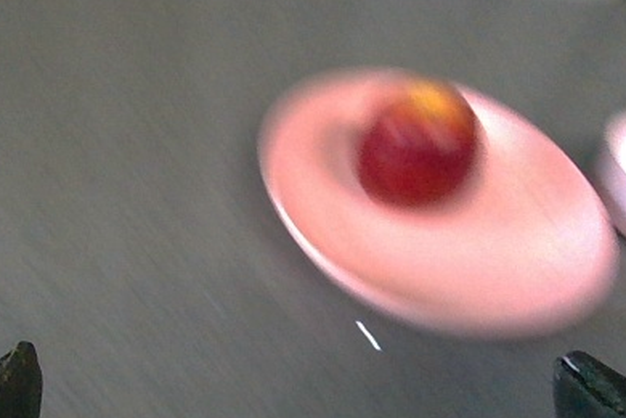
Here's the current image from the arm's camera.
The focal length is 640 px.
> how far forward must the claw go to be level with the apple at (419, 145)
27.3 centimeters
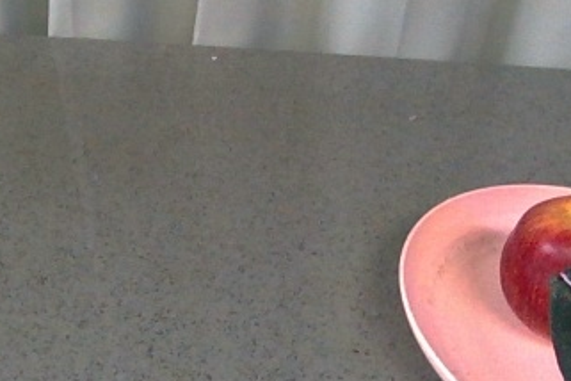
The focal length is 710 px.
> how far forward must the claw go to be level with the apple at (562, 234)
22.0 centimeters
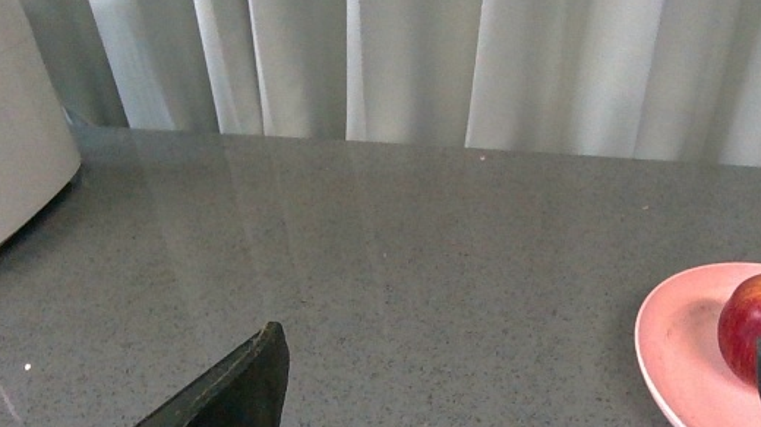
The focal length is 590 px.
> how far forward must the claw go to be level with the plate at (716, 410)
19.2 centimeters
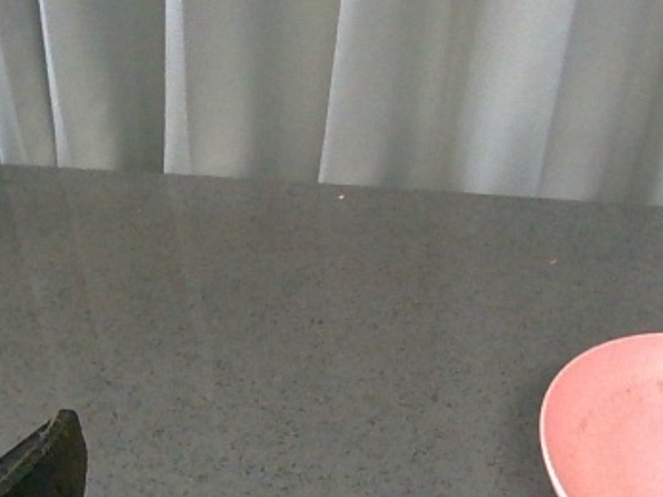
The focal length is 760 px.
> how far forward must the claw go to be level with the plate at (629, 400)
28.6 centimeters
